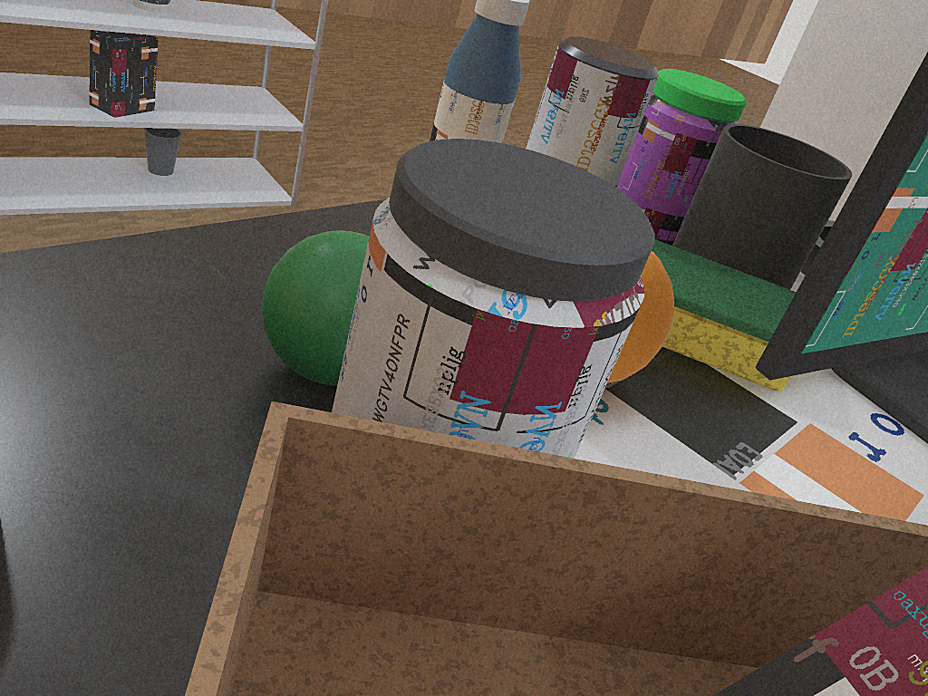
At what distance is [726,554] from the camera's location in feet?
0.84

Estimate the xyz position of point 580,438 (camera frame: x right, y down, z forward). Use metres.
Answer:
(0.039, 0.030, 0.273)

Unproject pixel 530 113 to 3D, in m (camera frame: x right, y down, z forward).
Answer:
(0.242, -0.851, 2.981)

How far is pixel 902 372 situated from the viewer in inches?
19.62

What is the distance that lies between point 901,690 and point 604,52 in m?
0.44

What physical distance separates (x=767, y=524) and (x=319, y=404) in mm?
186

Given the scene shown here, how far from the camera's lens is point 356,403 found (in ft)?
0.86

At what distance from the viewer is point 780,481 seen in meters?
0.39

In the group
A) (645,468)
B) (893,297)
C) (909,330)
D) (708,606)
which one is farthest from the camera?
(645,468)

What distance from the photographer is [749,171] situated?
1.603 feet

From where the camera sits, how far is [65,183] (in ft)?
5.47

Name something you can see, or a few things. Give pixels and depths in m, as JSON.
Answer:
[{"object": "jar", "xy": [493, 296], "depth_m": 0.224}]

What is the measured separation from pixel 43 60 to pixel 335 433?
2.41 meters

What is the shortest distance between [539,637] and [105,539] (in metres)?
0.15

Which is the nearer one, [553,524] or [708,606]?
[553,524]

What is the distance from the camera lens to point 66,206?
159.5 centimetres

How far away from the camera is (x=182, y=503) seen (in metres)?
0.29

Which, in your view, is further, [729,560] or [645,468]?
[645,468]
